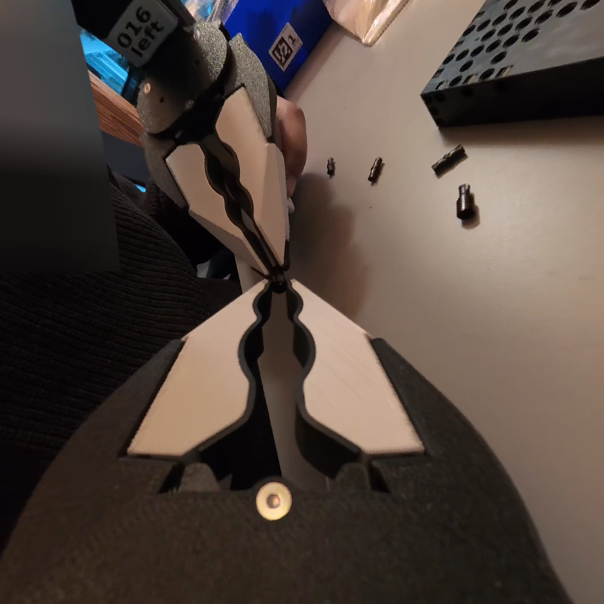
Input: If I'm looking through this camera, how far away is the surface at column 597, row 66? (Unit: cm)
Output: About 11.4cm from the camera.
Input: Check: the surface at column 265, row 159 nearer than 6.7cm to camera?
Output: no
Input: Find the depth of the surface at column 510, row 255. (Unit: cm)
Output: Estimated at 12.7cm.
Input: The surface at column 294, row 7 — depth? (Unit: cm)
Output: About 38.5cm.
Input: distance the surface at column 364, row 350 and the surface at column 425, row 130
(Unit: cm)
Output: About 16.8cm.
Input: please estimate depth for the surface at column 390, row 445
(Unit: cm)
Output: Close to 6.6cm.
